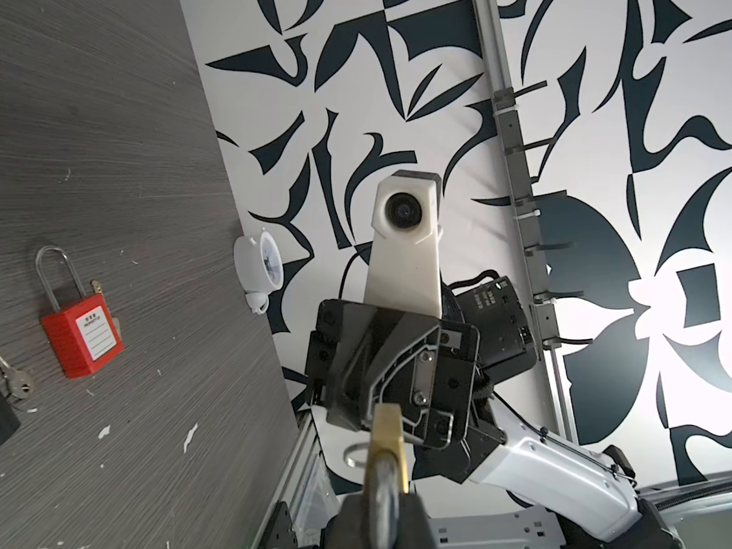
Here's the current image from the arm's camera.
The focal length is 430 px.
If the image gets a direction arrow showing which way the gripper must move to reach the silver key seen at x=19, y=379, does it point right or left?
left
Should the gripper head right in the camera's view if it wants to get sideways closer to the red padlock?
no
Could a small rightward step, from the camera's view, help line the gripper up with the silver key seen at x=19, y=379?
no
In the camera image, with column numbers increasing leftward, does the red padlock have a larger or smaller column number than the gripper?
larger
